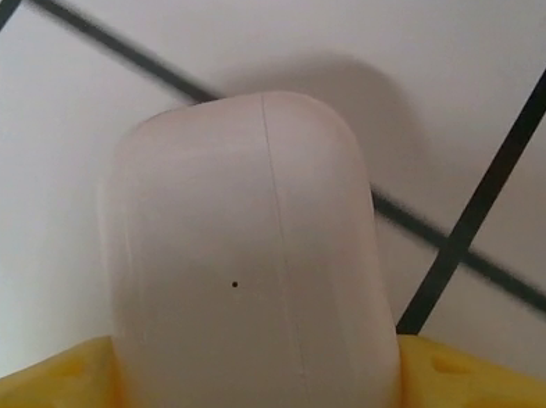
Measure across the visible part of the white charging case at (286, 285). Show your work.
Real span ≈ 4.0 cm
Endpoints: (115, 315), (379, 269)
Span in pixels = √((379 − 115)² + (315 − 269)²) = 268 px
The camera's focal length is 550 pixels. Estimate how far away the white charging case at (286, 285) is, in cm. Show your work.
Depth = focal length × real span ÷ span in pixels = 550 × 4.0 ÷ 268 = 8.2 cm
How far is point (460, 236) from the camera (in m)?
0.10
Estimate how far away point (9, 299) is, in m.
0.10
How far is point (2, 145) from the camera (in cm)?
10.4
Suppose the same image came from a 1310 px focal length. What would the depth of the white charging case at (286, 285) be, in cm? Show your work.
Depth = focal length × real span ÷ span in pixels = 1310 × 4.0 ÷ 268 = 19.6 cm
